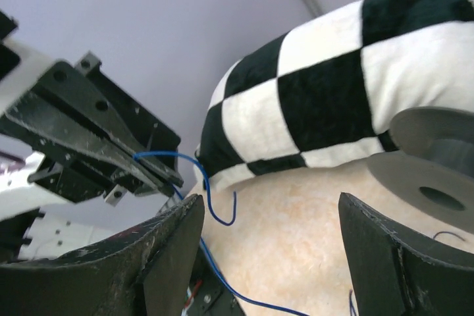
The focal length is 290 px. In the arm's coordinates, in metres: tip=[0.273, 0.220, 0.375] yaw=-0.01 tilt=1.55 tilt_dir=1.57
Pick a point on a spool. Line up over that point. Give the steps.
Spool: at (469, 164)
Going straight down, the gripper lands at: (417, 314)
Offset right in the image ≈ 0.121 m
Offset up in the image ≈ 0.120 m
Image right, in the arm's axes = (cos(yaw), sin(yaw)) = (cos(-0.01), sin(-0.01)) = (1.000, -0.010)
Image up, in the arm's axes = (-sin(yaw), cos(yaw)) = (0.010, 1.000)
Move = offset right · image right + offset up · image up = 0.121 · (1.000, -0.010) + 0.120 · (0.010, 1.000) = (0.122, 0.119) m
Target = tip + move = (0.273, 0.220) + (0.122, 0.119) = (0.395, 0.339) m
Length of the move = √(0.122² + 0.119²) = 0.170 m
Lined up before the move (within 0.02 m)? 0.170 ≥ 0.02, so no
